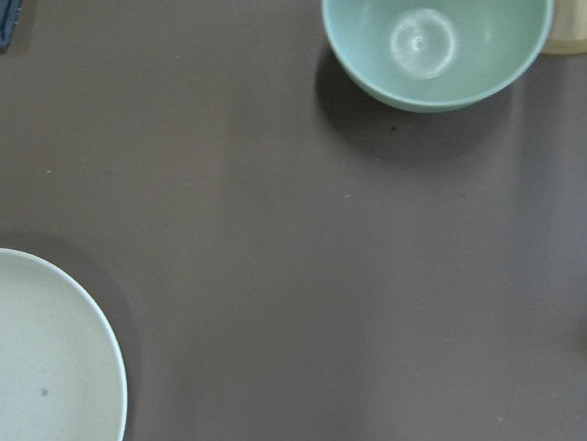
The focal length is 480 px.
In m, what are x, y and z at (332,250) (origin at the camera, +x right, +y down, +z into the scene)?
(0.027, 0.021, 0.328)

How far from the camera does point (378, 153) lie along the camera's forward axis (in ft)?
1.09

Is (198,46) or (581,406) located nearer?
(581,406)

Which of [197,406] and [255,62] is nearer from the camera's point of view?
[197,406]

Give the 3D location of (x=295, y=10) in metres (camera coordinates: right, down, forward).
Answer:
(0.002, -0.155, 0.353)

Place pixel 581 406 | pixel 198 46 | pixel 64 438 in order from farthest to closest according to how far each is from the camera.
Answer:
pixel 198 46
pixel 64 438
pixel 581 406

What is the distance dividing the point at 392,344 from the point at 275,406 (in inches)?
3.47

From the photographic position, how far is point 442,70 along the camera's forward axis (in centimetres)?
32.5

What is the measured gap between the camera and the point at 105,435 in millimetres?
308

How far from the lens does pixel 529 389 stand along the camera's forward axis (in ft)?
1.00

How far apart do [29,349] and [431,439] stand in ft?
0.92

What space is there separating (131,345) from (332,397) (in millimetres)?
144

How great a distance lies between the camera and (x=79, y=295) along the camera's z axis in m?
0.32

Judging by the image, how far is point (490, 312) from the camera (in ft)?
1.02

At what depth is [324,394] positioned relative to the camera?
31.7cm

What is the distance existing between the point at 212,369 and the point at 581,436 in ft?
0.79

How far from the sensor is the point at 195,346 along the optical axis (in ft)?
1.08

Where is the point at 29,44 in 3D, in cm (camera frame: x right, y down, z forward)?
(-20.7, -13.8, 37.4)

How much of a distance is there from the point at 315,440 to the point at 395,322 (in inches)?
3.69

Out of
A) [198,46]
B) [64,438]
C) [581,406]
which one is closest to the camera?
[581,406]

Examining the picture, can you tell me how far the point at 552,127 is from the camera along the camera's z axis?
1.061ft

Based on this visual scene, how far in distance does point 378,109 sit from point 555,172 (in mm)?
126
